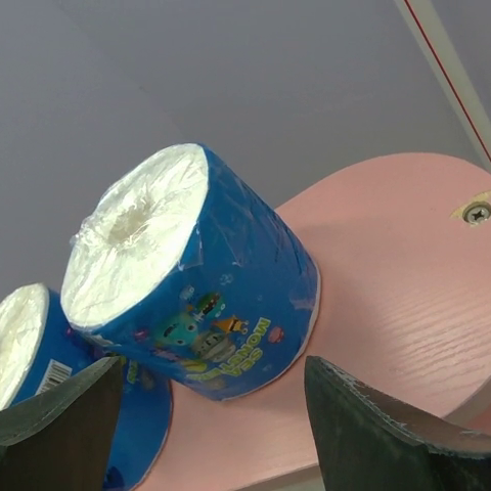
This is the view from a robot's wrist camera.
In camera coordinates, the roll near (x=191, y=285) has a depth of 19cm.
